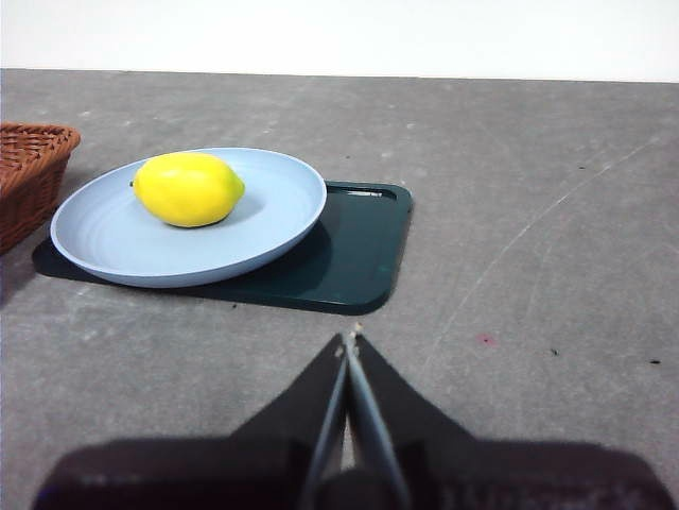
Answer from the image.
Could you estimate how far the light blue plate located at (288,207) is from the camera?
0.386 meters
Of the flat black tray located at (355,256) and the spot at (317,427), is the latter farther from the camera? Return a boolean.
False
what's the real distance the spot at (574,424) to the brown wicker basket located at (27,175)
0.383 meters
How far away does the brown wicker basket located at (27,175) sit from the point where this was shot?
0.344 meters
Distance of the spot at (37,172) from the lens?
0.355 meters
Distance of the yellow lemon located at (188,190) from the lens?
0.342 meters
Report the point-to-point distance between the spot at (654,87) and the light blue plate located at (288,207).
0.543 meters
